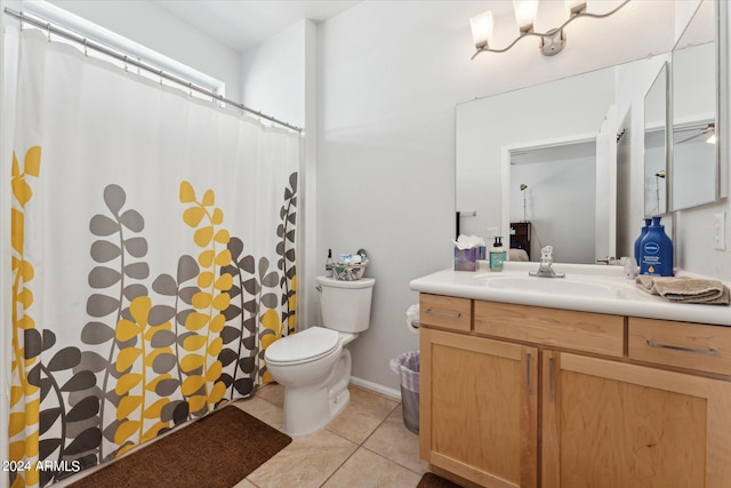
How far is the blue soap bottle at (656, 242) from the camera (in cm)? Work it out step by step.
Opposite edges: (655, 216), (656, 276)
True size ≈ 23.0 cm
Apparent size = √((656 − 655)² + (276 − 216)²) = 60 px
Focal length ≈ 300 px
Depth = focal length × true size ÷ apparent size = 300 × 23.0 ÷ 60 = 115.0 cm
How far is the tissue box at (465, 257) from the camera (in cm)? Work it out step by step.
Opposite edges: (466, 248), (466, 271)
True size ≈ 12.2 cm
Apparent size = 271 − 248 = 23 px
Depth = focal length × true size ÷ apparent size = 300 × 12.2 ÷ 23 = 159.1 cm
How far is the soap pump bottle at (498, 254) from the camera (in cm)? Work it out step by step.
Opposite edges: (498, 236), (497, 271)
True size ≈ 18.4 cm
Apparent size = √((498 − 497)² + (271 − 236)²) = 35 px
Depth = focal length × true size ÷ apparent size = 300 × 18.4 ÷ 35 = 157.7 cm
